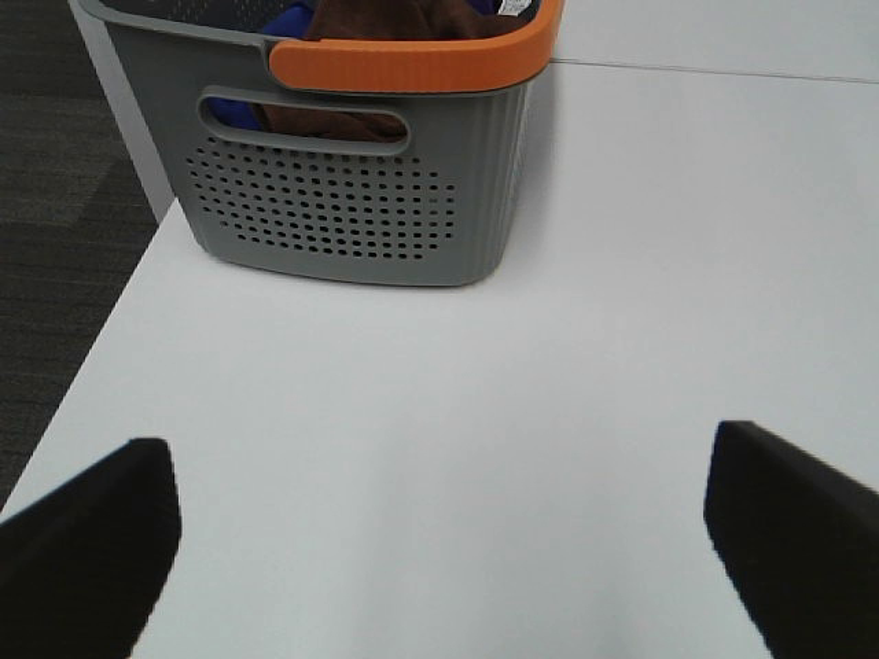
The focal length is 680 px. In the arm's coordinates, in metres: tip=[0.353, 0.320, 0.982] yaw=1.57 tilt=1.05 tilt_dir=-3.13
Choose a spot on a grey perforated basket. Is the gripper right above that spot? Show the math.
Grey perforated basket: at (345, 206)
Going straight down, the gripper lands: below the picture
Offset right in the picture ≈ -0.055 m
Offset up in the picture ≈ 0.263 m
Picture right, in the arm's axes = (cos(yaw), sin(yaw)) = (cos(1.57), sin(1.57)) = (0.001, 1.000)
Picture up, in the arm's axes = (-sin(yaw), cos(yaw)) = (-1.000, 0.001)
Move = offset right * picture right + offset up * picture up = -0.055 * (0.001, 1.000) + 0.263 * (-1.000, 0.001) = (-0.263, -0.055) m
Goal = tip + move = (0.353, 0.320) + (-0.263, -0.055) = (0.090, 0.265) m
Length of the move = sqrt((-0.263)^2 + (-0.055)^2) = 0.269 m
Lined up (within 0.02 m)? 0.269 >= 0.02, so no
